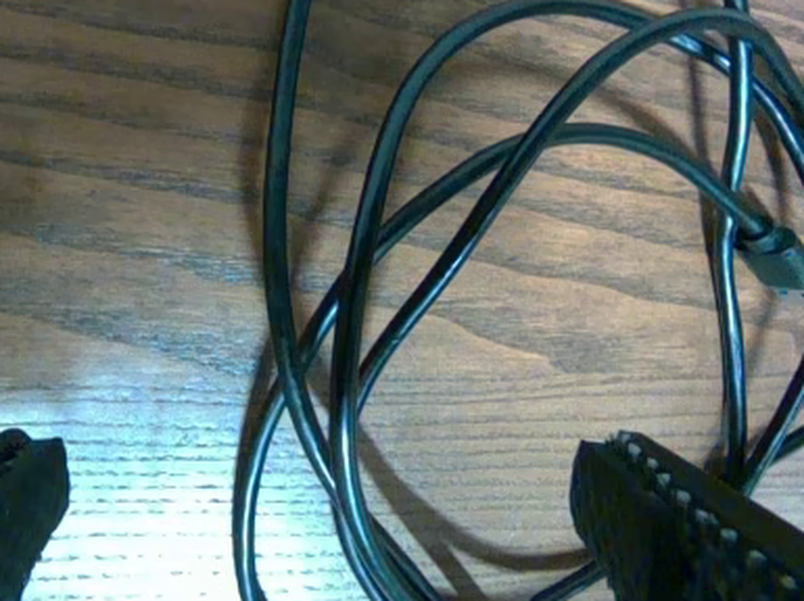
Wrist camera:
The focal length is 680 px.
Give the lateral move that would center the gripper on the small plug at column 775, row 255. Answer in millimetres. Tell me briefly. Answer: Best guess: 118 mm right.
Estimate how much forward motion is left before the fingertips draw even with the small plug at column 775, row 255. Answer in millimetres. Tell me briefly. Answer: About 84 mm, forward only.
